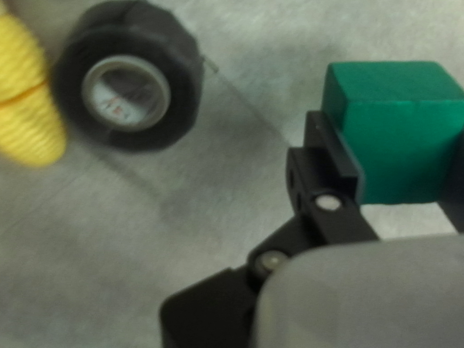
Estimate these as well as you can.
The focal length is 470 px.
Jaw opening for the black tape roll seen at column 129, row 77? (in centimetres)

about 5cm

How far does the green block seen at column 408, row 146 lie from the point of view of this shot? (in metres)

about 0.14m

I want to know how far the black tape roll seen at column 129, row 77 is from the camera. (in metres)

about 0.17m

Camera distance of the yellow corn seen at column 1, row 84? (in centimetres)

about 17cm

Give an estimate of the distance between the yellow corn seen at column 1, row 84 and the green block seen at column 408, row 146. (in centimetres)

about 14cm

